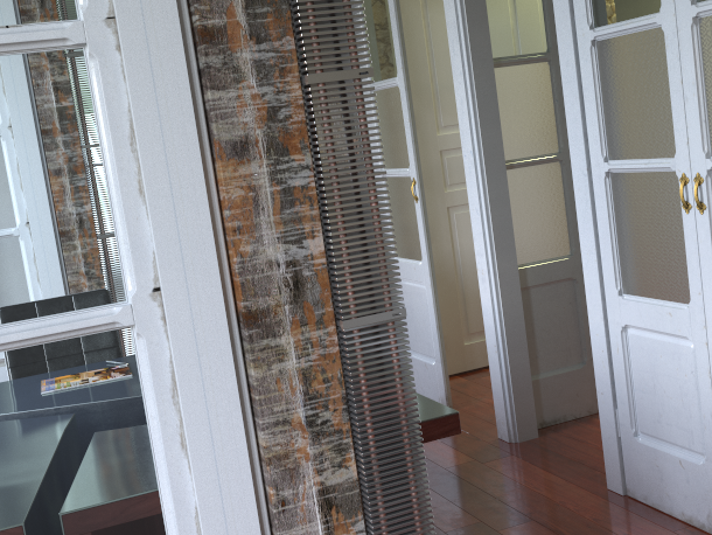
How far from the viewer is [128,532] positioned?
5.39 feet

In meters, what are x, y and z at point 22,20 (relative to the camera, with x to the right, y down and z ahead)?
(-0.49, -0.36, 1.53)

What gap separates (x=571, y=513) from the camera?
3.55 m

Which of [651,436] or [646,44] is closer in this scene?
[646,44]

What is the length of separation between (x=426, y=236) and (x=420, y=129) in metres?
0.84

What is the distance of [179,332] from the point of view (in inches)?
63.9

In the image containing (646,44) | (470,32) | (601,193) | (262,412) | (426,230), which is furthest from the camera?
(426,230)

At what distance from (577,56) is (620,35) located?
0.23m

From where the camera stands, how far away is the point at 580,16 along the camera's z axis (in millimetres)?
3375

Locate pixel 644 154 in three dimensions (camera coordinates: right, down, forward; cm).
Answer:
(90, -35, 321)

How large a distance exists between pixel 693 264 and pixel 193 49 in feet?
6.40

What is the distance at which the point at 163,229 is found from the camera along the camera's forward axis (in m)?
1.60

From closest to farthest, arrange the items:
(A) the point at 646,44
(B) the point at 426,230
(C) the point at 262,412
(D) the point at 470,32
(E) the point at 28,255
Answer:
(E) the point at 28,255, (C) the point at 262,412, (A) the point at 646,44, (D) the point at 470,32, (B) the point at 426,230

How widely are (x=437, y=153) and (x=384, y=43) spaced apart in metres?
0.80

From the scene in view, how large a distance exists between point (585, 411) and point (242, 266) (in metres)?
3.26

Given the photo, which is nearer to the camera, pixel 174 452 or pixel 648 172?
pixel 174 452

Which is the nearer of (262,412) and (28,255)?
(28,255)

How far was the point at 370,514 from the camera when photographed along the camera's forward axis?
1724 millimetres

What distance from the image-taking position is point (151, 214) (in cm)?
159

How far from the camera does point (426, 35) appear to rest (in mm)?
5453

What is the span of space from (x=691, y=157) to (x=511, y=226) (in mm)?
1351

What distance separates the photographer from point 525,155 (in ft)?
14.5

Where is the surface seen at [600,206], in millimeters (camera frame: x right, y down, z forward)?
(824, -207, 3461)
